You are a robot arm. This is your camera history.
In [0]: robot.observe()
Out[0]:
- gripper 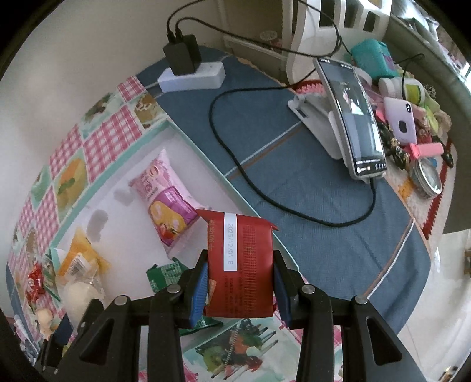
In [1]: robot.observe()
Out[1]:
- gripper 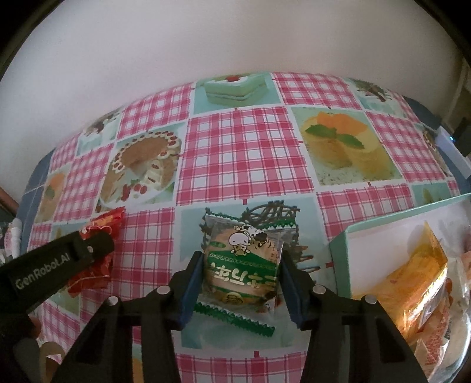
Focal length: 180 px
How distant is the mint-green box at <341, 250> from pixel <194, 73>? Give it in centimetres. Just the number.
33.7
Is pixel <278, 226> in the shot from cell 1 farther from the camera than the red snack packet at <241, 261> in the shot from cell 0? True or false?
True
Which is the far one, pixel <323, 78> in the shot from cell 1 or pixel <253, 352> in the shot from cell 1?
pixel <323, 78> in the shot from cell 1
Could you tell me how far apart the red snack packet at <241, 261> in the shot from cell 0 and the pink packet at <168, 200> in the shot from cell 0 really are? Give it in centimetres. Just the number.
9.6
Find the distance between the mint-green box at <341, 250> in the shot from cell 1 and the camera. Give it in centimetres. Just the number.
10.1
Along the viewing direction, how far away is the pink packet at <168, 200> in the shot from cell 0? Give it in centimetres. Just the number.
15.8
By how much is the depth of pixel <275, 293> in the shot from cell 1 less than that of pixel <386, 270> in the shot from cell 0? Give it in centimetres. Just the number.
6.0
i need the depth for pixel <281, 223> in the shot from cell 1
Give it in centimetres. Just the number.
13.8
